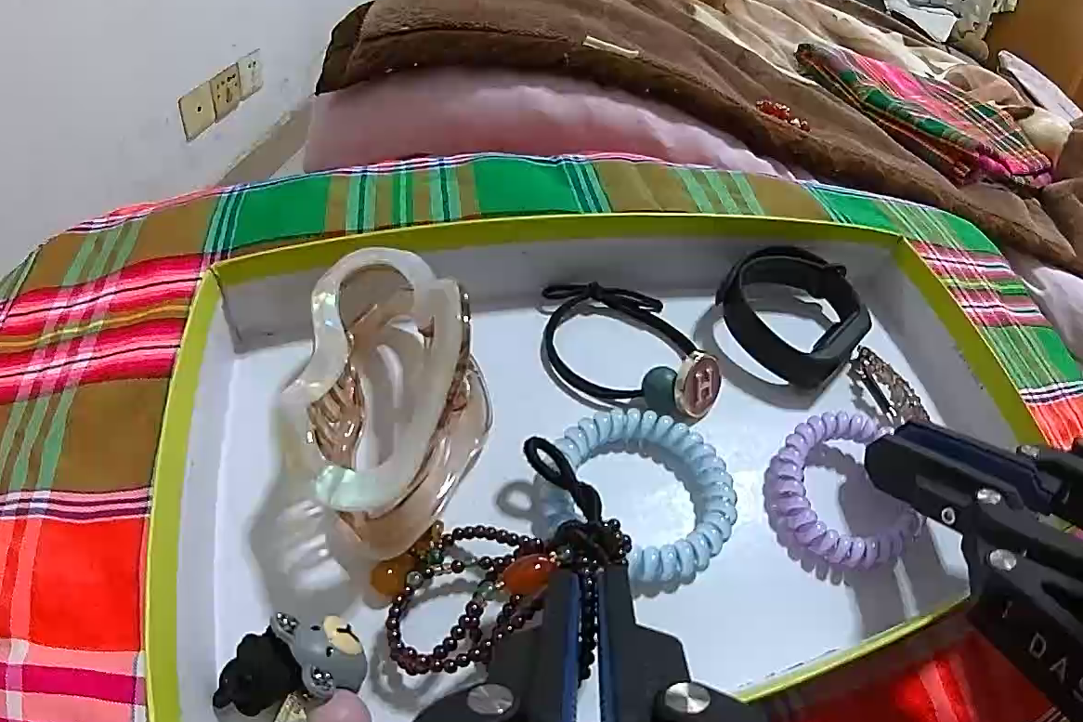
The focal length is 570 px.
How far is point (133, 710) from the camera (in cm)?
10.2
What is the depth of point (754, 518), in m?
0.16
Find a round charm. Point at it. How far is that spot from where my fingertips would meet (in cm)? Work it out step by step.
Where the fingertips would meet: pixel (583, 586), depth ≈ 13.1 cm
Round charm: pixel (698, 379), depth ≈ 17.1 cm
Ahead = object depth − fingertip depth = 17.1 − 13.1 = 4.0 cm
Right of the fingertips ≈ 3.5 cm
Down from the fingertips ≈ -5.2 cm
Distance = √(ahead² + right² + down²) = √(4.0² + 3.5² + (-5.2)²) = 7.4 cm
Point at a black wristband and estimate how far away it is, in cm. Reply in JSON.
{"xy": [802, 269], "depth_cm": 21.0}
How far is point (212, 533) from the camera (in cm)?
13.4
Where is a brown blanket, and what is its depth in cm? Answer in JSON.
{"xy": [687, 27], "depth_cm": 45.5}
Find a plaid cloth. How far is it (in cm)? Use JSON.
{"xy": [972, 139], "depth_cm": 44.7}
